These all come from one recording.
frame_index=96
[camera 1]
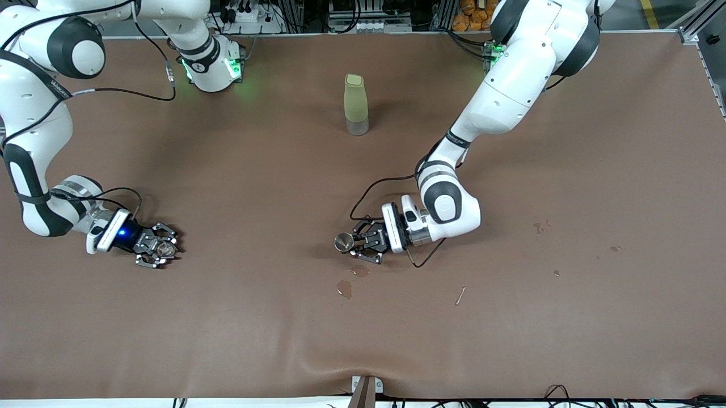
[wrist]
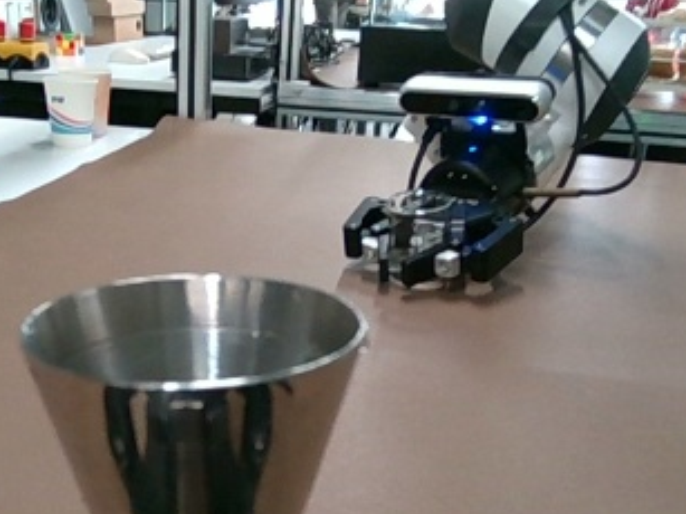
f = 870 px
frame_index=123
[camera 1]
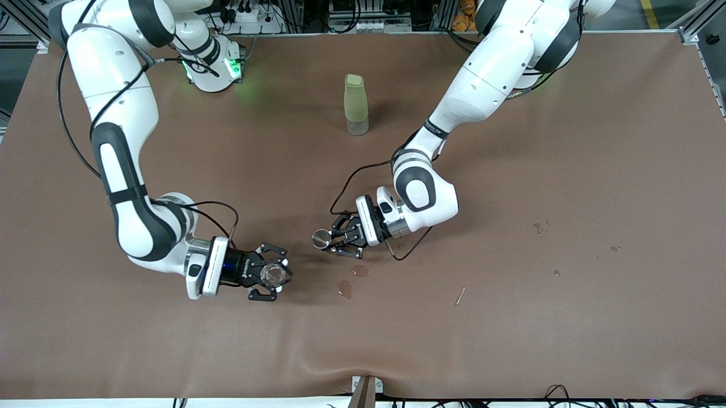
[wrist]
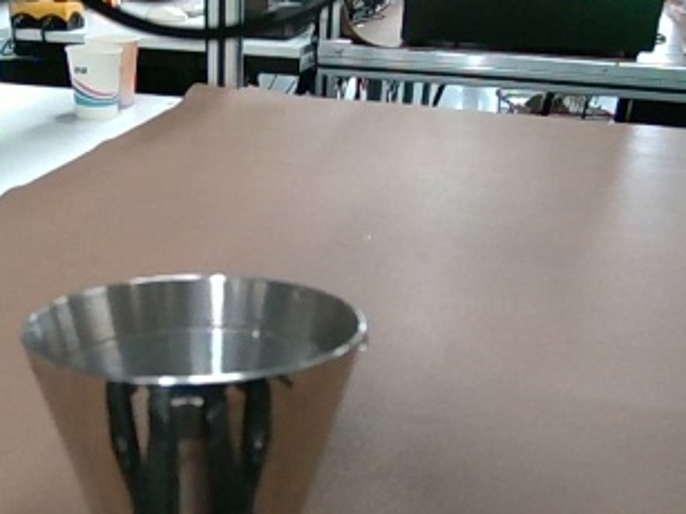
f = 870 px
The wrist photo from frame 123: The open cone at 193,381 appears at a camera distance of 0.102 metres.
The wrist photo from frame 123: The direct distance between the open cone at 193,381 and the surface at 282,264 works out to 0.529 metres.
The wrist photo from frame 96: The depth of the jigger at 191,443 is 0.107 metres.
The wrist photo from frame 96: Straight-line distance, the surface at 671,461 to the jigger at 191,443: 0.376 metres.
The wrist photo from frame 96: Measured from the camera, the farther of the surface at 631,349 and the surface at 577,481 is the surface at 631,349.
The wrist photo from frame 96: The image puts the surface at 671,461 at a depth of 0.429 metres.
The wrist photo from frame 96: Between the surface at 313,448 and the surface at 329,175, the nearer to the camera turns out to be the surface at 313,448.
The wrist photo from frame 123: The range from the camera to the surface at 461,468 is 0.400 metres.
